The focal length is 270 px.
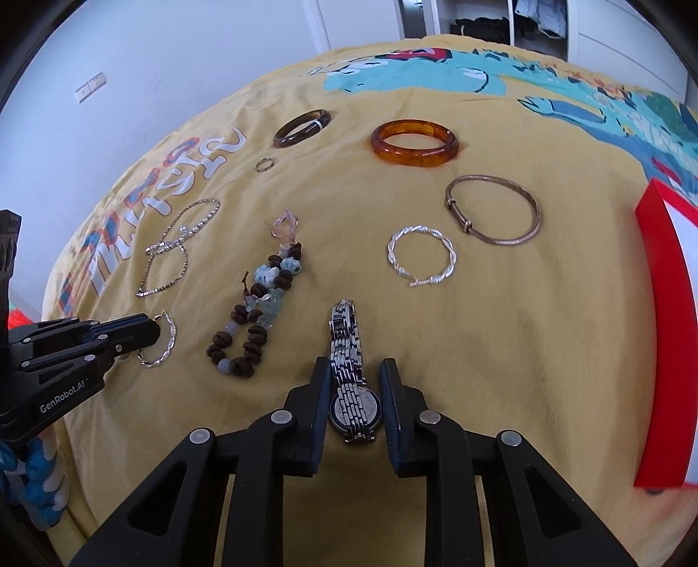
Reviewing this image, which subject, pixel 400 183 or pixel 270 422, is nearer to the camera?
pixel 270 422

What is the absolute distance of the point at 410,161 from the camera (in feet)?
0.61

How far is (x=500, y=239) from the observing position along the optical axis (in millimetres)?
140

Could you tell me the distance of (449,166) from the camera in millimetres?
181

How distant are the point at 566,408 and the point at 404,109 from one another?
0.29 meters

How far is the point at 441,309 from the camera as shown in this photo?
12.4cm

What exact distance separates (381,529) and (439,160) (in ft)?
0.75

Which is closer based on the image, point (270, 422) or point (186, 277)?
point (270, 422)

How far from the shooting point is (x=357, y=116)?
0.25 metres

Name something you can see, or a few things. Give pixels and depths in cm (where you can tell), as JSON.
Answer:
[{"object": "bead bracelet", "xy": [258, 314]}, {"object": "thin metal bangle", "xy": [493, 209]}, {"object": "silver watch", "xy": [349, 349], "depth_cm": 11.6}, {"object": "amber bangle", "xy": [415, 142]}]

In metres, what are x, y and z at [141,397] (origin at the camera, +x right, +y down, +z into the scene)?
(-0.131, 0.062, 0.119)

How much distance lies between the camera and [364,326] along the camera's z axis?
0.414ft

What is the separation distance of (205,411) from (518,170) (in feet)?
0.86

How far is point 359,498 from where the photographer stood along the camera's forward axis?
8.4 cm

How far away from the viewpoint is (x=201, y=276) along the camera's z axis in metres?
0.16

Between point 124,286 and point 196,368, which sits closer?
point 196,368

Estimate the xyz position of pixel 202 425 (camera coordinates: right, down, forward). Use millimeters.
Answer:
(-77, 64, 108)

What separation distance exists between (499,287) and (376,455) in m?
0.10
